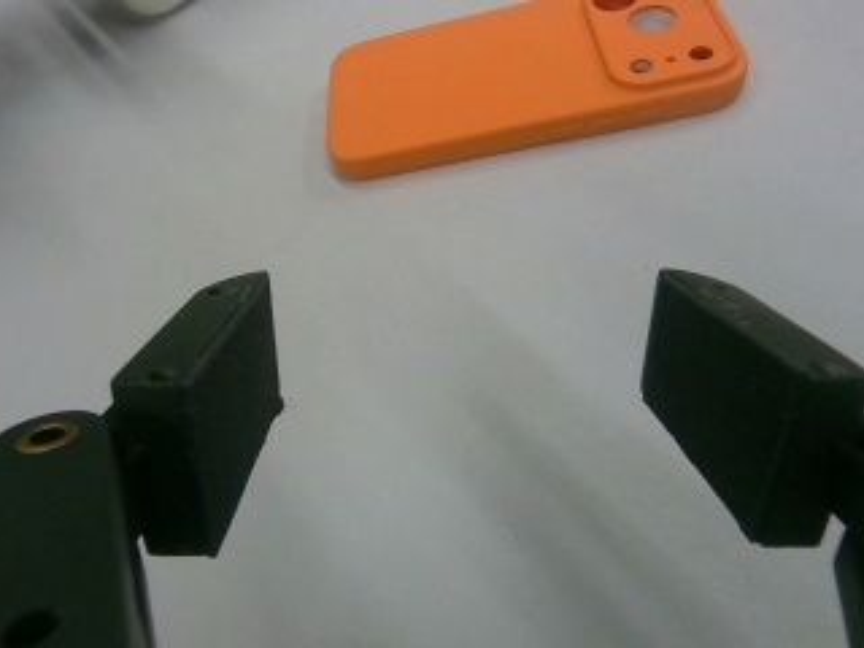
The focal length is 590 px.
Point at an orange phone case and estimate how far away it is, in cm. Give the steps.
Pixel: (533, 74)
Edges: (330, 113), (733, 34)
Apparent size = sqrt((733 - 330)**2 + (113 - 34)**2) = 411 px
Actual size ~ 14.9 cm
Distance = focal length * actual size / apparent size = 590 * 14.9 / 411 = 21.4 cm
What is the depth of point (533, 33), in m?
0.23
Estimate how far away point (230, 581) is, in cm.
15.7
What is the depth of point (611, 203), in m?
0.19
